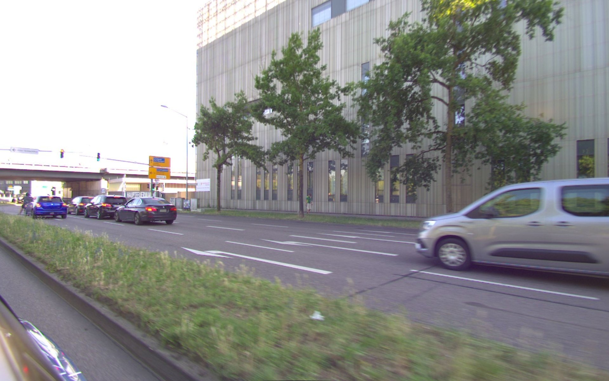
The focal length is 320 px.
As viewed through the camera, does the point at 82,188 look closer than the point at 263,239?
No

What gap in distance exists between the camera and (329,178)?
2903 centimetres

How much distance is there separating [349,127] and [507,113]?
8.25 m

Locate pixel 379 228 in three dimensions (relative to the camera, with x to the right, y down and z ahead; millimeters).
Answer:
(4165, 1970, 16440)

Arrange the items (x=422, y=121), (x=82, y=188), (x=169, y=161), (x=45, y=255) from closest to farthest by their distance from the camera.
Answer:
(x=45, y=255) → (x=422, y=121) → (x=169, y=161) → (x=82, y=188)

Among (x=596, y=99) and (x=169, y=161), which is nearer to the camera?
(x=596, y=99)

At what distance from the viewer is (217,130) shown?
2708 cm

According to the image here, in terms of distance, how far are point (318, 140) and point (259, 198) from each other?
14.1 meters

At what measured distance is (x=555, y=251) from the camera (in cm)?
531

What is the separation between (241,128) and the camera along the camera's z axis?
2599 cm

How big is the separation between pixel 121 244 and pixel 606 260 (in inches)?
436

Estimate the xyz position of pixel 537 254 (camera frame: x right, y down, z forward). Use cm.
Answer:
(407, 108, 542)

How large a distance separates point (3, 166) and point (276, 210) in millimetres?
56212

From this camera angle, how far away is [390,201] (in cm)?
2495

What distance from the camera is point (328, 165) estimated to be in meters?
29.0

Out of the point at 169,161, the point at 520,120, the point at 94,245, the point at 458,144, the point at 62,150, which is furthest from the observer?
the point at 169,161

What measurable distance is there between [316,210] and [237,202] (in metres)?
12.0

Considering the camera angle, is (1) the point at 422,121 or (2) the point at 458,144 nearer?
(1) the point at 422,121

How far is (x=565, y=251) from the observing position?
524cm

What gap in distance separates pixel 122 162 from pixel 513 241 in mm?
36813

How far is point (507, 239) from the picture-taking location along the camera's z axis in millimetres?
5740

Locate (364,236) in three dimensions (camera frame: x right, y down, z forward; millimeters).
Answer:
(2636, 1862, 12826)

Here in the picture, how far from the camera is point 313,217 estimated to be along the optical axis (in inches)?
977
